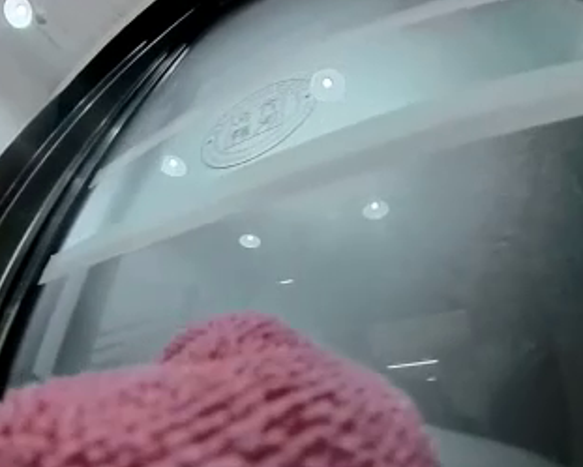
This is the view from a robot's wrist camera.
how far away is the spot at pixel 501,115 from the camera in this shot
5.3 inches or so.
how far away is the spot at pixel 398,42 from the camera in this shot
8.8 inches or so.
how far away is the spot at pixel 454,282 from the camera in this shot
4.0 inches or so.
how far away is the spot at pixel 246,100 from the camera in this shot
11.8 inches or so.
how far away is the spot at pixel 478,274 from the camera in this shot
3.9 inches or so.
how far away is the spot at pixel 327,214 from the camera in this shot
6.0 inches or so.
